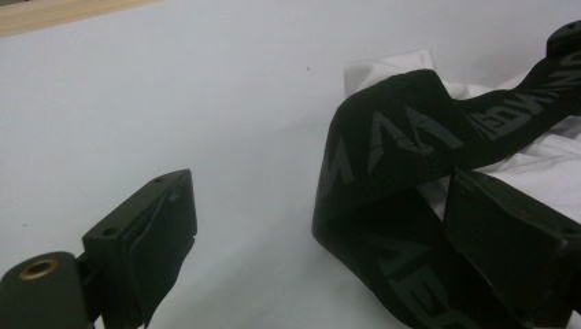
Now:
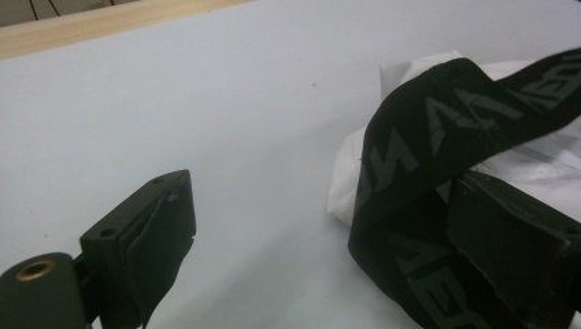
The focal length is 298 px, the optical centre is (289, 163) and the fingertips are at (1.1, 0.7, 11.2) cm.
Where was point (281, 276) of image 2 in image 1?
[270, 272]
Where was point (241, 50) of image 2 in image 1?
[234, 35]
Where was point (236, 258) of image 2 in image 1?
[226, 253]
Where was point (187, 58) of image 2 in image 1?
[180, 42]
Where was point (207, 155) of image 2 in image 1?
[200, 149]
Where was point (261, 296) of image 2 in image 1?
[249, 293]
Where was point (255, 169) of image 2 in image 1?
[247, 162]
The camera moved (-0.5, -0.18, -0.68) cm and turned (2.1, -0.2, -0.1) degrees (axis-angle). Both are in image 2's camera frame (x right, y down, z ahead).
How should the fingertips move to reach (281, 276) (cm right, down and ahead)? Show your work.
Same point in image 1: (270, 272)
Lens distortion: small, but the shift is too small to rely on once the turn is undone
Depth ≈ 13.5 cm
Right of the camera = (x - centre x) × depth / focal length = (281 - 289) × 13.5 / 298 = -0.4 cm
Down from the camera = (y - centre y) × depth / focal length = (276 - 163) × 13.5 / 298 = 5.1 cm
From the fingertips = (right, down, depth) - fingertips = (-0.4, 5.1, 13.5) - (1.1, 0.7, 11.2) = (-1.5, 4.4, 2.3) cm
Between the fingers? no
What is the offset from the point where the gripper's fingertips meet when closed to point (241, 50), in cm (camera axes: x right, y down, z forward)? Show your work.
Same point in image 1: (234, 35)
Lens distortion: small
Corrected for the turn = (234, 35) rotated by (-2.1, 0.2, 0.1) degrees = (236, 48)
Shift in x = 236 - 241 = -5 px, too small to triangulate
Depth ≈ 24.5 cm
Right of the camera = (x - centre x) × depth / focal length = (241 - 289) × 24.5 / 298 = -3.9 cm
Down from the camera = (y - centre y) × depth / focal length = (50 - 163) × 24.5 / 298 = -9.3 cm
From the fingertips = (right, down, depth) - fingertips = (-3.9, -9.3, 24.5) - (1.1, 0.7, 11.2) = (-5.0, -10.0, 13.3) cm
Between the fingers? no
